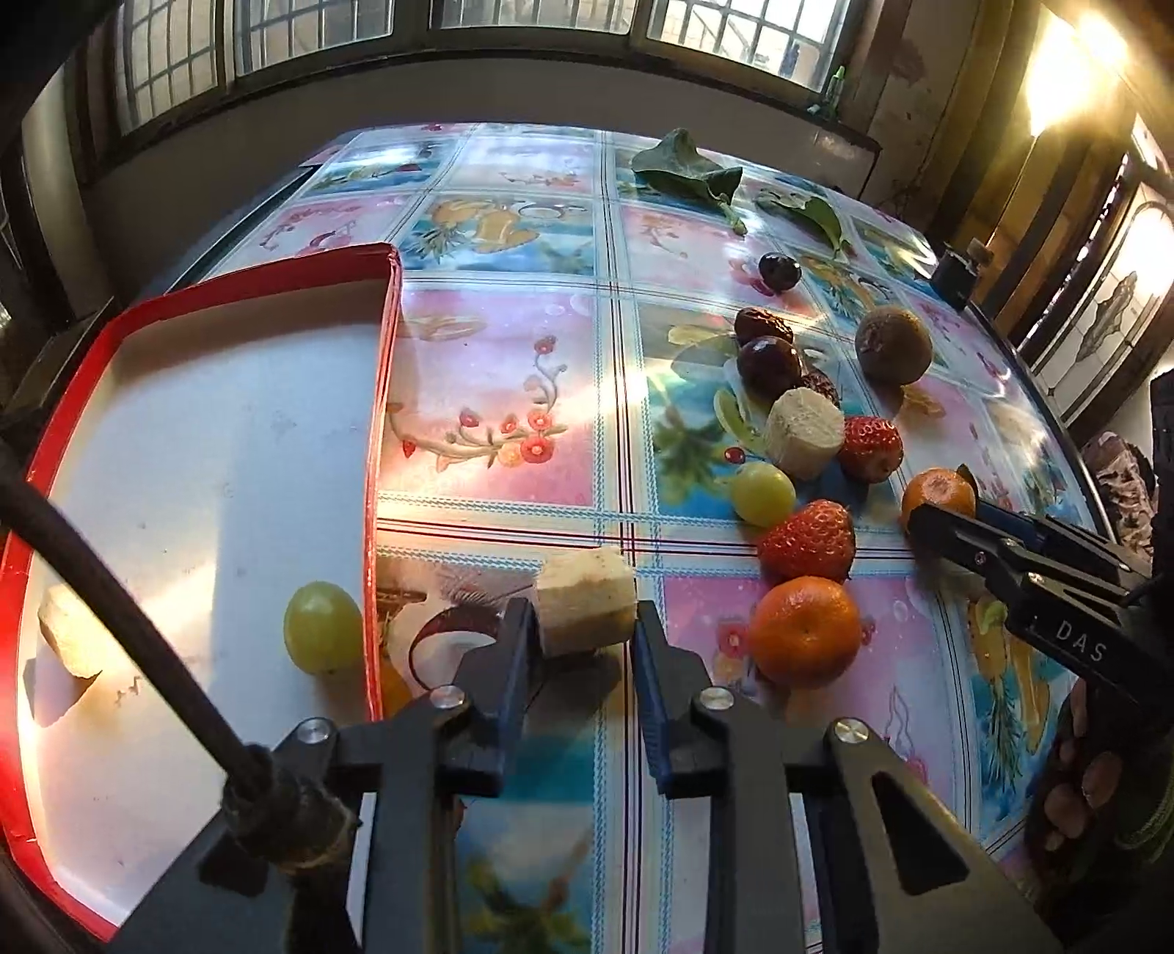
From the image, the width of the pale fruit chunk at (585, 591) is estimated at 1.0 inches.
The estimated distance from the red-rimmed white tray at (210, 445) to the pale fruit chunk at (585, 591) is 6.2 inches.
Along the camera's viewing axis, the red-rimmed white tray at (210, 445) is 5.3 inches out.
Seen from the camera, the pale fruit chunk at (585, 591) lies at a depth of 4.3 inches.
